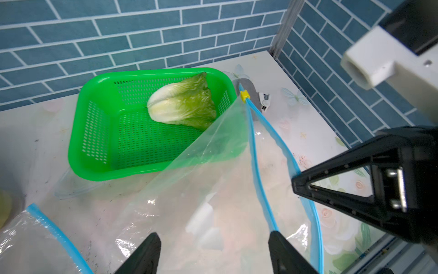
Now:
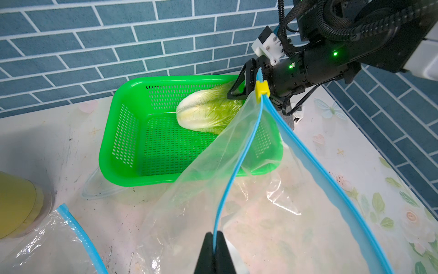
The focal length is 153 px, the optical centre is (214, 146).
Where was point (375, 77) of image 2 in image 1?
[330, 65]
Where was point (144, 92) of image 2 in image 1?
[113, 87]
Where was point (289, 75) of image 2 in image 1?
moved
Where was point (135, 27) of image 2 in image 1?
[97, 21]
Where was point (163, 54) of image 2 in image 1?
[131, 48]
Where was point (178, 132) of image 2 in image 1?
[151, 126]
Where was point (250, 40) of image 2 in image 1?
[218, 33]
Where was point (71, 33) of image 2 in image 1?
[25, 28]
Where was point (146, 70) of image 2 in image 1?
[114, 65]
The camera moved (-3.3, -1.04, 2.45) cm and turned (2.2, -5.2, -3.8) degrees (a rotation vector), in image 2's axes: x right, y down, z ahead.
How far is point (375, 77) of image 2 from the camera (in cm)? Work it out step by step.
Same point in image 1: (330, 65)
Lens distortion: small, but non-square pixels can throw off triangulation
Estimated depth ~ 46.3 cm
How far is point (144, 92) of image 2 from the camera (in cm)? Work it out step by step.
Same point in image 1: (113, 87)
Lens distortion: small
Without the rotation = (113, 87) rotated by (-2.2, 5.2, 3.8) degrees = (137, 91)
Parallax in x = 137 - 144 = -7 px, too small to triangulate
Estimated depth ~ 40.0 cm
